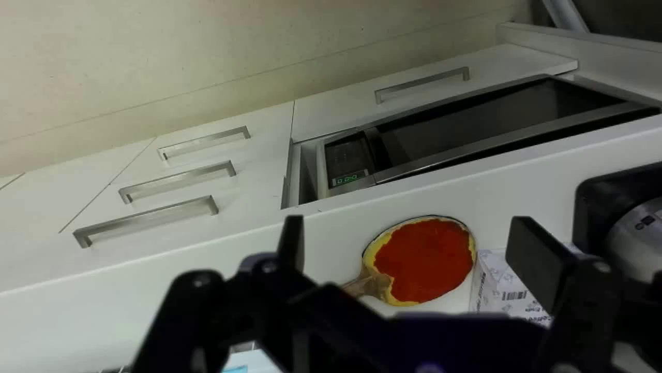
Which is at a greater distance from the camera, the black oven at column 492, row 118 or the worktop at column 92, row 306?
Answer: My answer is the black oven.
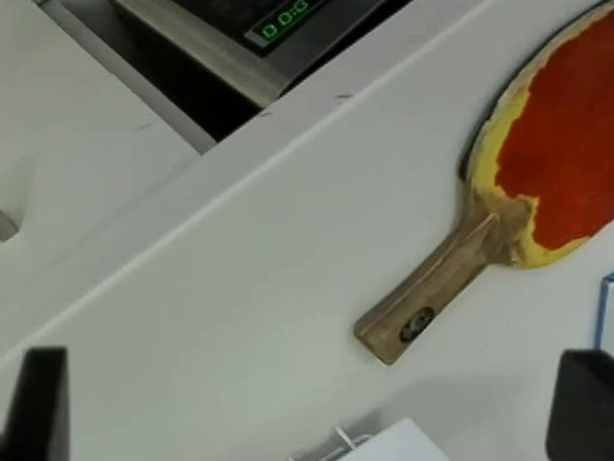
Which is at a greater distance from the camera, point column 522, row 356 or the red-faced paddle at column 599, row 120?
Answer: My answer is point column 522, row 356.
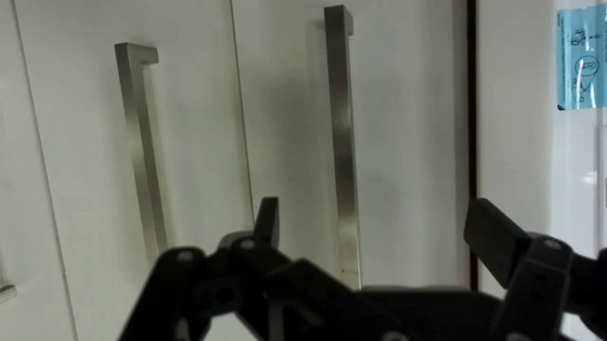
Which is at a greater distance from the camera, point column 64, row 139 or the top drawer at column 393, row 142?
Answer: My answer is point column 64, row 139.
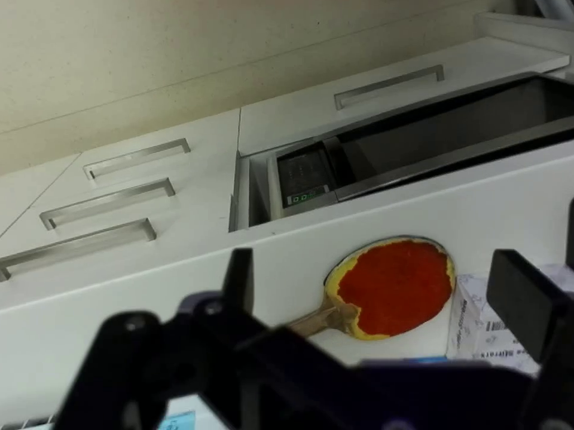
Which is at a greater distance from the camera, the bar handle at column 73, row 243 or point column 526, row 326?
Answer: My answer is the bar handle at column 73, row 243.
